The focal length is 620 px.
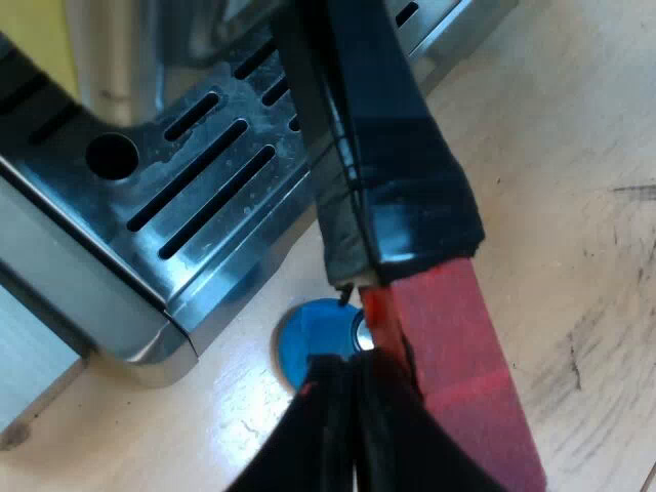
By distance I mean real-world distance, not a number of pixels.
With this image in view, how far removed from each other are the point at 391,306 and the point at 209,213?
148mm

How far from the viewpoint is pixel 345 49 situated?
0.383ft

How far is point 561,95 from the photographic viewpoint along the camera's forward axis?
0.399 m

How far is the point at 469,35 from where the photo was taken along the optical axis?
0.321 metres

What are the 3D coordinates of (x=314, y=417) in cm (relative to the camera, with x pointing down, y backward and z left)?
(2.3, -9.1, 0.3)

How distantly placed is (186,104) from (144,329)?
9.2cm

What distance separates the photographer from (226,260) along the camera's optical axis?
0.803ft

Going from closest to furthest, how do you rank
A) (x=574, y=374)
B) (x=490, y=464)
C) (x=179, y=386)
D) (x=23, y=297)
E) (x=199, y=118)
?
(x=490, y=464), (x=23, y=297), (x=199, y=118), (x=179, y=386), (x=574, y=374)

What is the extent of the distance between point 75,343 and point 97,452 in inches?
2.40

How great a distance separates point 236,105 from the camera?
0.850 feet

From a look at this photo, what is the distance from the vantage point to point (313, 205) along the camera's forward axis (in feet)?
0.887

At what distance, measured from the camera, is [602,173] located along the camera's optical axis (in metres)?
0.396

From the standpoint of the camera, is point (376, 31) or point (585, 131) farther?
point (585, 131)

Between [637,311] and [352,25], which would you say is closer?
[352,25]

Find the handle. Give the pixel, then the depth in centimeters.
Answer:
[395, 174], 11.4 centimeters

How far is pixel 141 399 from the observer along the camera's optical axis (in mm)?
274

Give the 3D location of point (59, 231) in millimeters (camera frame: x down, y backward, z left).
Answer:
(-11, -225, 99)

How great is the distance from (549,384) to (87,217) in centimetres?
25.4
